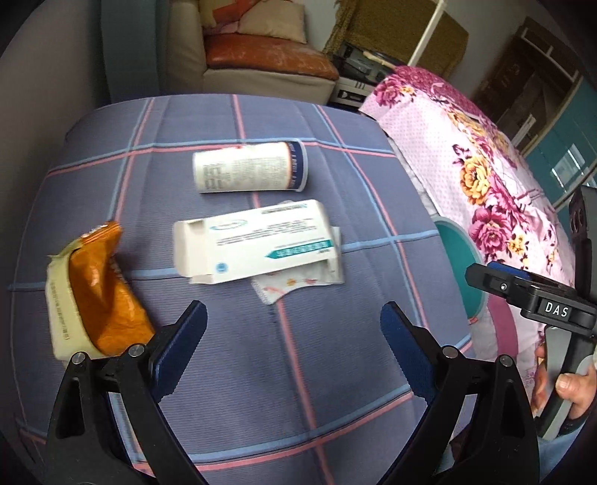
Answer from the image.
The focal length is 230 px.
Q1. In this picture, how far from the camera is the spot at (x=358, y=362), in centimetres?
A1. 18.1 cm.

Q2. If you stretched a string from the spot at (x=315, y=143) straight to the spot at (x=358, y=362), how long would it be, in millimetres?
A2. 285 mm.

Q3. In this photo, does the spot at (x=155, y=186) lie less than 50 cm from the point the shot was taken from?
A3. Yes.

